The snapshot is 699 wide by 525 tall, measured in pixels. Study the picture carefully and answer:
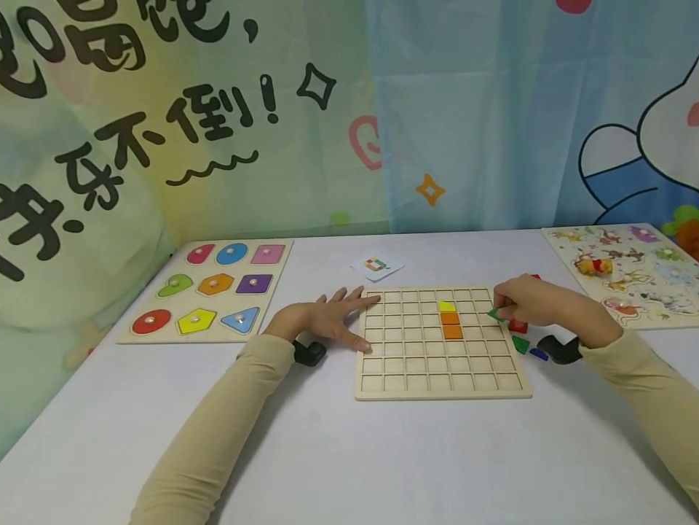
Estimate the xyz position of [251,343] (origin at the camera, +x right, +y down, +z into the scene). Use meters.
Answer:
(-0.118, 0.109, 0.446)

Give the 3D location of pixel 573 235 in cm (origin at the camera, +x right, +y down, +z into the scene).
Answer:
(44.4, -6.1, 68.2)

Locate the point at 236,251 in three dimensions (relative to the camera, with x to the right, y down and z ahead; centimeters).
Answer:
(-22.6, -2.5, 74.6)

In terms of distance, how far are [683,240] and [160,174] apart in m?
1.006

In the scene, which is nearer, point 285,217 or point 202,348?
point 202,348

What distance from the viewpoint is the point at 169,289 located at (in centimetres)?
66.9

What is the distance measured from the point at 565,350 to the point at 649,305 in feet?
0.792

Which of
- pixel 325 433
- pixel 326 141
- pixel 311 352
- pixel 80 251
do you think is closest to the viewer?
pixel 325 433

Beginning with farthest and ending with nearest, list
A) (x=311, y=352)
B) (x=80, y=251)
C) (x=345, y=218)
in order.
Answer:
(x=345, y=218)
(x=80, y=251)
(x=311, y=352)

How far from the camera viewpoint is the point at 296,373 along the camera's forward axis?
0.496m

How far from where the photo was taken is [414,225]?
78.2 centimetres

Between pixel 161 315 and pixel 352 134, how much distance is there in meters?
0.487

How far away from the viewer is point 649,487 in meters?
0.335

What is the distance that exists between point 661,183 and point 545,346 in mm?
484

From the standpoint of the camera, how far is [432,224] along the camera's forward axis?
0.769 metres

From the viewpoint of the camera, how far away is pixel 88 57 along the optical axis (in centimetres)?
52.9

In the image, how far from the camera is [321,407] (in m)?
0.451

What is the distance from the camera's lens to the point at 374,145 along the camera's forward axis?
0.689 m

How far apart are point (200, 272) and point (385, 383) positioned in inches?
16.90

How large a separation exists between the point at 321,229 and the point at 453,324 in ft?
1.292

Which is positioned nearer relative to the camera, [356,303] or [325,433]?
[325,433]

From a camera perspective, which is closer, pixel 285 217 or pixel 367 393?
pixel 367 393

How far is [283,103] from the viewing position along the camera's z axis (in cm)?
63.1
